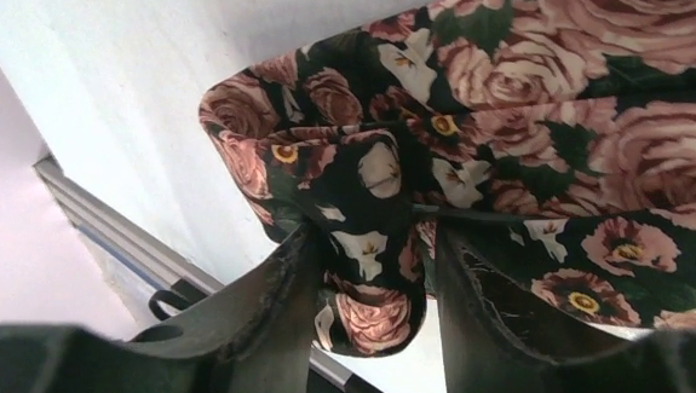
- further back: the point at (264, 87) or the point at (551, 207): the point at (264, 87)
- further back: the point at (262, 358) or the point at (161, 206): the point at (161, 206)
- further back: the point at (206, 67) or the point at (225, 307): the point at (206, 67)
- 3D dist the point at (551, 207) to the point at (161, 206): 0.254 metres
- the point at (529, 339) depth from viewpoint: 0.069 metres
